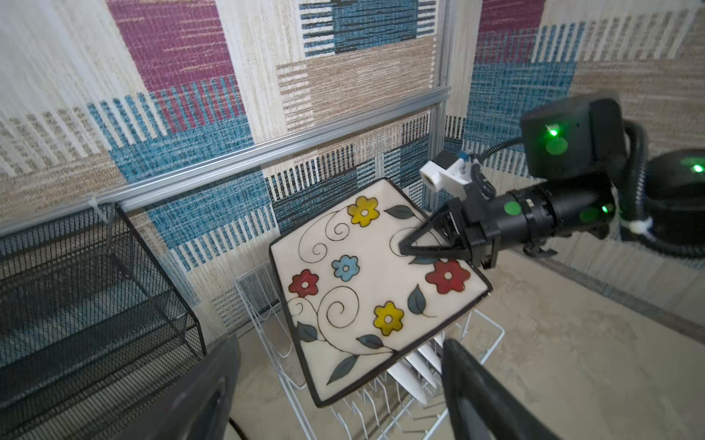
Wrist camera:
- the square flowered plate near x=366, y=290 depth from viewpoint: 0.30 metres
- the point at x=607, y=259 range from camera: 0.57 metres
- camera-nearest of the point at x=217, y=360 and the point at x=129, y=35: The point at x=217, y=360
- camera distance the point at x=307, y=15 minus the point at x=170, y=116: 0.07 metres
- d(the square flowered plate near x=366, y=290, the point at x=129, y=35): 0.45 metres
- the point at x=295, y=80 distance to camera: 0.50 metres
- the point at x=622, y=184 camera range: 0.22 metres
